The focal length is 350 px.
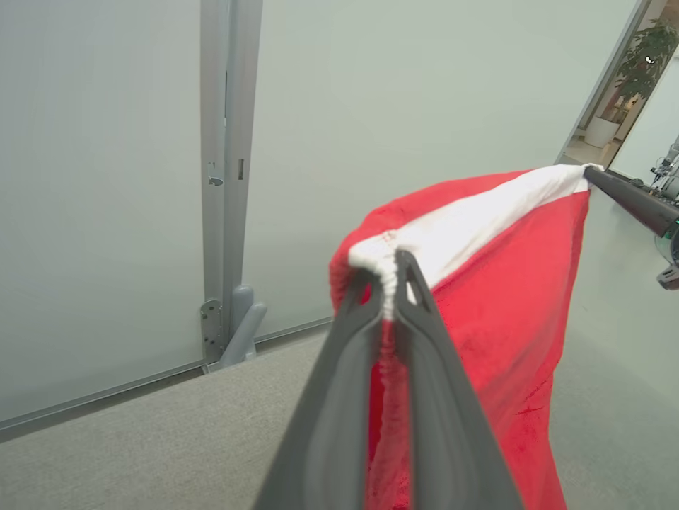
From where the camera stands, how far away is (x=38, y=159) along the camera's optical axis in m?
0.37

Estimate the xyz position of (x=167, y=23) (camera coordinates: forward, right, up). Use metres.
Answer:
(0.357, -0.177, 0.239)

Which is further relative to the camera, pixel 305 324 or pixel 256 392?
pixel 305 324

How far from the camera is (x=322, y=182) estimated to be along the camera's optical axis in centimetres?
58.7

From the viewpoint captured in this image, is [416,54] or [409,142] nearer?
[416,54]

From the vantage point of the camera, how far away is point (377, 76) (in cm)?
52.4

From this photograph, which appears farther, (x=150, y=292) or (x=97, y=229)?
(x=150, y=292)

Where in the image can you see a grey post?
(228,178)

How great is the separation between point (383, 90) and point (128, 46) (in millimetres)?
348

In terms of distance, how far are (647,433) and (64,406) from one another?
85.8cm

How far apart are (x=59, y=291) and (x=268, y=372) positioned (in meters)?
0.28

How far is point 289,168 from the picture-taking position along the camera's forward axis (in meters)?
0.54

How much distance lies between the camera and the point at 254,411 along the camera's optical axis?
0.36 meters

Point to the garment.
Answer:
(511, 297)

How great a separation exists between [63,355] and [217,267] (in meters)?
0.23

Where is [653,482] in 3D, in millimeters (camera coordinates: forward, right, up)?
(384, 395, -290)

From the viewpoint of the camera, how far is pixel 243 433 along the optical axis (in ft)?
1.09

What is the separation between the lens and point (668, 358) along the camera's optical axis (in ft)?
3.56

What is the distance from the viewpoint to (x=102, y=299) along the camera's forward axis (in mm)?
490
